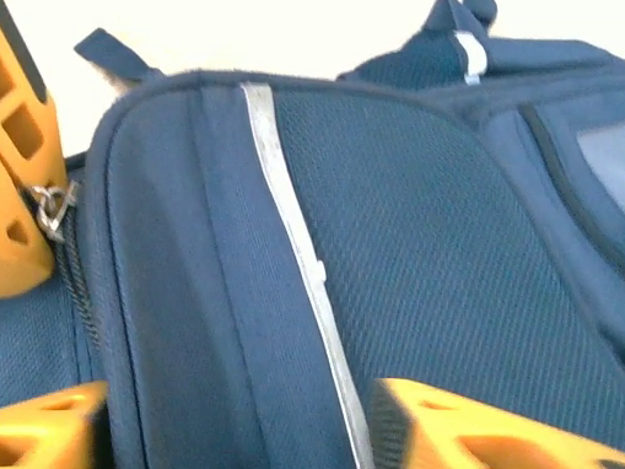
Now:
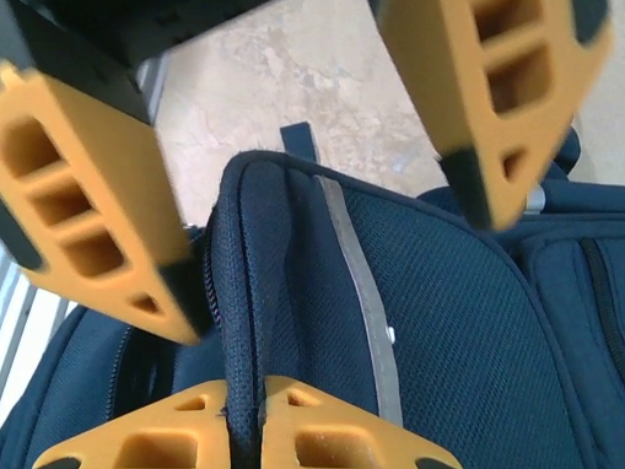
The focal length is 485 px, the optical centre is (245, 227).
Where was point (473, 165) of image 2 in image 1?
moved
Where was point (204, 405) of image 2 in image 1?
on the gripper
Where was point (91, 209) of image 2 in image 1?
moved
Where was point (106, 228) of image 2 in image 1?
moved
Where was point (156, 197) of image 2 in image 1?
moved
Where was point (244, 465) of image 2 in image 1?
on the gripper
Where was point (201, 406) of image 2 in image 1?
on the gripper
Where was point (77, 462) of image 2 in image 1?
on the gripper
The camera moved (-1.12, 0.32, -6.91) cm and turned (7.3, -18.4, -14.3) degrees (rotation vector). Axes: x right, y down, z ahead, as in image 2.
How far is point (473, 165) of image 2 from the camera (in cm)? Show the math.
Same point in image 1: it moved, so can't triangulate
Depth ≈ 9.2 cm
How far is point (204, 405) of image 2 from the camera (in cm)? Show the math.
Same point in image 1: it moves with the camera, so can't triangulate
Depth ≈ 8.1 cm
